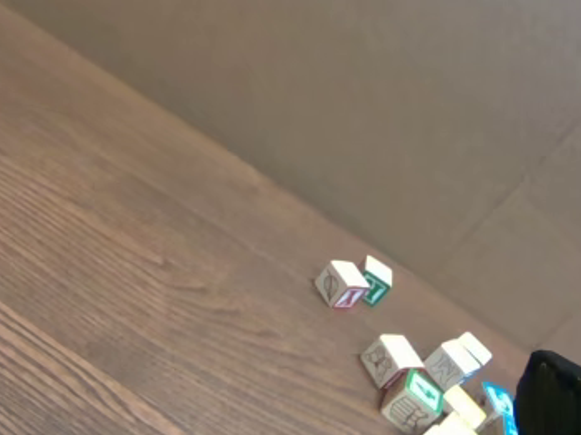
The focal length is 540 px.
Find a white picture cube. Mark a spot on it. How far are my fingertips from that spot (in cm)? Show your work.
Where the fingertips would meet: at (223, 381), depth ≈ 9.5 cm
White picture cube: at (390, 356), depth ≈ 41.2 cm
Forward = object depth − fingertip depth = 41.2 − 9.5 = 31.7 cm
Right of the fingertips ≈ 12.5 cm
Down from the fingertips ≈ 9.3 cm
Distance = √(forward² + right² + down²) = √(31.7² + 12.5² + 9.3²) = 35.3 cm
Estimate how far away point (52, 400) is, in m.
0.269
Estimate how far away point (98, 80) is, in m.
0.613
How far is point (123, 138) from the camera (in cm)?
52.9
